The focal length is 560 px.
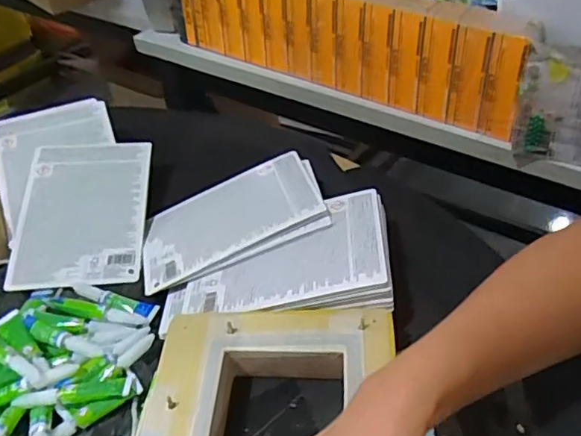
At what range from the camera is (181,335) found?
1.378ft

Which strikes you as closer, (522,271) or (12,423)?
(522,271)

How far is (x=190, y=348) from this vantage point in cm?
41.0

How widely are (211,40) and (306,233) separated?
459 millimetres

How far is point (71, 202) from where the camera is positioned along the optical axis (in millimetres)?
570

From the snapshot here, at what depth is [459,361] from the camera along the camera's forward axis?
270mm

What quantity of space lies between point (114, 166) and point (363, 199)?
0.867 ft

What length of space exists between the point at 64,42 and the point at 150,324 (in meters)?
2.21

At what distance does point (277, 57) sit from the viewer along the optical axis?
0.77m

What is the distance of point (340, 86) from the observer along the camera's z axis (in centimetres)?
72.6

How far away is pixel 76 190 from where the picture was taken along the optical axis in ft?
1.89

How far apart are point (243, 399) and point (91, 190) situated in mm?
281

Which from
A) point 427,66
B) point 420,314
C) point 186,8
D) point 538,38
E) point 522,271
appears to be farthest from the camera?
point 186,8

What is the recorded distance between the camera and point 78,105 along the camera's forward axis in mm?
646

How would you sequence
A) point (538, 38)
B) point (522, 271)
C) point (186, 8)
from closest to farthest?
point (522, 271) < point (538, 38) < point (186, 8)

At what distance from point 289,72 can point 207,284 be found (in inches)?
15.46

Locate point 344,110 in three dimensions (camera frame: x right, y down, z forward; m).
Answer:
(0.069, -0.136, 0.716)

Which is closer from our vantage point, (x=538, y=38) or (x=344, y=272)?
(x=344, y=272)

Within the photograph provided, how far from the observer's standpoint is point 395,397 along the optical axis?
0.869ft

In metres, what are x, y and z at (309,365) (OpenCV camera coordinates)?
(0.014, 0.109, 0.408)

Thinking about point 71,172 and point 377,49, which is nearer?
point 71,172

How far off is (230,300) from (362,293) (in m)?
0.11

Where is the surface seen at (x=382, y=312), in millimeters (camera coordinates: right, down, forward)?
(69, 70, 411)
